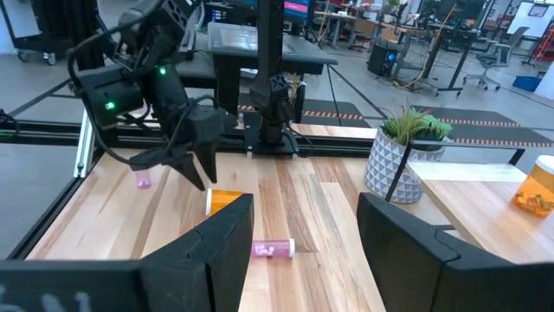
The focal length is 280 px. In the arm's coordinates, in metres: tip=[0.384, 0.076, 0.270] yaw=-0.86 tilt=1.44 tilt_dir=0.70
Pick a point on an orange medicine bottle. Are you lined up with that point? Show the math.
Orange medicine bottle: at (533, 198)
Going straight down, the gripper lands: below the image
Gap right in the image: about 0.314 m
Gap up in the image: about 0.195 m
Image right, in the arm's axes = (cos(yaw), sin(yaw)) = (cos(-0.86), sin(-0.86)) = (0.652, -0.758)
Image up, in the arm's axes = (-sin(yaw), cos(yaw)) = (0.758, 0.652)
Move = gap right * image right + gap up * image up = 0.314 * (0.652, -0.758) + 0.195 * (0.758, 0.652) = (0.353, -0.111) m
Goal = tip + move = (0.384, 0.076) + (0.353, -0.111) = (0.737, -0.035) m
Distance to move = sqrt(0.353^2 + (-0.111)^2) = 0.370 m
Lined up (within 0.02 m)? 0.370 >= 0.02, so no
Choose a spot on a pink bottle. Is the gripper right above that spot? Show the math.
Pink bottle: at (266, 248)
Going straight down, the gripper lands: below the image
Gap right in the image: about -0.013 m
Gap up in the image: about 0.222 m
Image right, in the arm's axes = (cos(yaw), sin(yaw)) = (cos(-0.86), sin(-0.86)) = (0.652, -0.758)
Image up, in the arm's axes = (-sin(yaw), cos(yaw)) = (0.758, 0.652)
Move = gap right * image right + gap up * image up = -0.013 * (0.652, -0.758) + 0.222 * (0.758, 0.652) = (0.160, 0.155) m
Goal = tip + move = (0.384, 0.076) + (0.160, 0.155) = (0.544, 0.231) m
Distance to move = sqrt(0.160^2 + 0.155^2) = 0.223 m
Lined up (within 0.02 m)? 0.223 >= 0.02, so no
